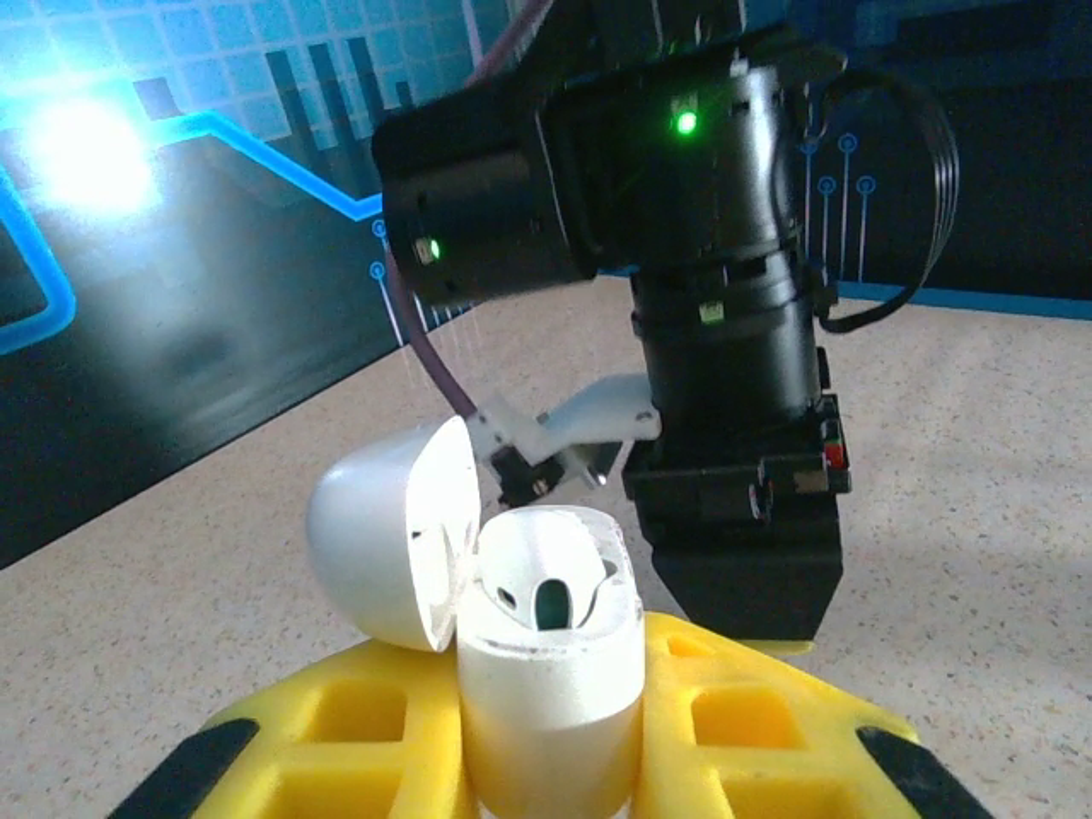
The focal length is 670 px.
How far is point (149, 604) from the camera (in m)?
0.42
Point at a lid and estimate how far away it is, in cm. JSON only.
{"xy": [396, 511], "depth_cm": 6.5}
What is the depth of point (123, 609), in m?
0.42
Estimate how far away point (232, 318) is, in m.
0.58
